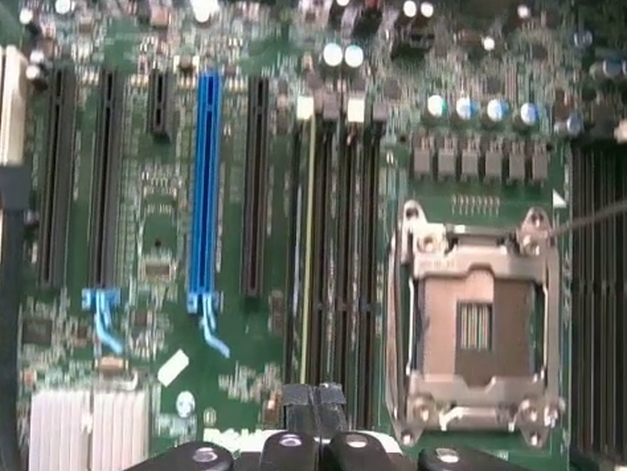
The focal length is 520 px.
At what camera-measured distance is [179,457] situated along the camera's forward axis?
0.314 ft

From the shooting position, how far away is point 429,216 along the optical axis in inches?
9.01

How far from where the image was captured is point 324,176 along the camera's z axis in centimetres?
22.1

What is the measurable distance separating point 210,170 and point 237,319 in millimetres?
63

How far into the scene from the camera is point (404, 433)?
22.3cm

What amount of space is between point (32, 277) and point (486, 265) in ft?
0.623

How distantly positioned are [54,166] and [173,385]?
103 millimetres

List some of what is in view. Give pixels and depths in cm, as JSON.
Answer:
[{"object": "ram", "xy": [308, 238], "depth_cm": 21.9}, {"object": "motherboard", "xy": [159, 225], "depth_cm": 21.5}]

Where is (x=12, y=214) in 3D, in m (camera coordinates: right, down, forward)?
(-0.115, -0.008, 0.190)

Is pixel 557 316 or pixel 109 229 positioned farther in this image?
pixel 557 316

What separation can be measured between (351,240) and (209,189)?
6.3 centimetres

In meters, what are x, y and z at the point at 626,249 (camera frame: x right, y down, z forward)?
(0.137, 0.006, 0.235)

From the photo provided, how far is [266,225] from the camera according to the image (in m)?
0.220

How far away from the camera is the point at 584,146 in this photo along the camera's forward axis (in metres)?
0.230

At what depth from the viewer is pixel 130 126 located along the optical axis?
0.215 meters

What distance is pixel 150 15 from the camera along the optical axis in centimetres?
21.7

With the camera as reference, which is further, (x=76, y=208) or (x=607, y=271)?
(x=607, y=271)
